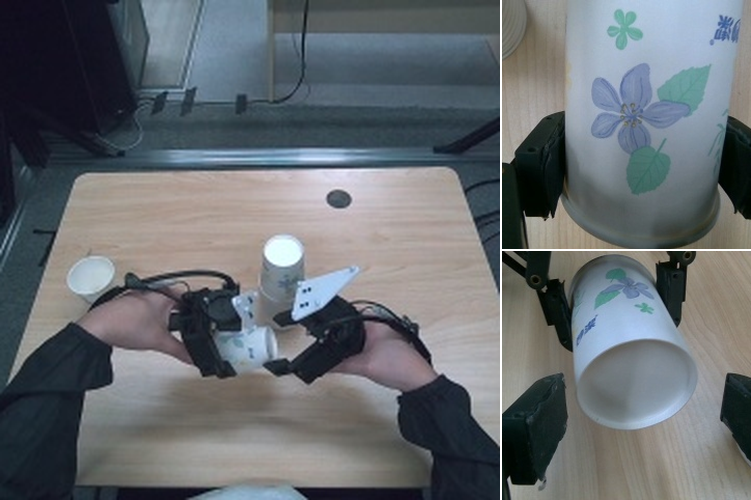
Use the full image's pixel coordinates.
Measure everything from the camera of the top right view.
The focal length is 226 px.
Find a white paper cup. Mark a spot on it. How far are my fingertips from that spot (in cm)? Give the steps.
Where the fingertips would meet: at (634, 128), depth ≈ 11.2 cm
White paper cup: at (643, 119), depth ≈ 5.2 cm
Ahead = object depth - fingertip depth = 5.2 - 11.2 = -6.0 cm
Right of the fingertips ≈ -0.3 cm
Down from the fingertips ≈ -0.3 cm
Distance = √(ahead² + right² + down²) = √((-6.0)² + (-0.3)² + (-0.3)²) = 6.0 cm
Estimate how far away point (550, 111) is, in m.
0.171
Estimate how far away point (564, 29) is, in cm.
16.8
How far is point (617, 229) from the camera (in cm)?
6.0
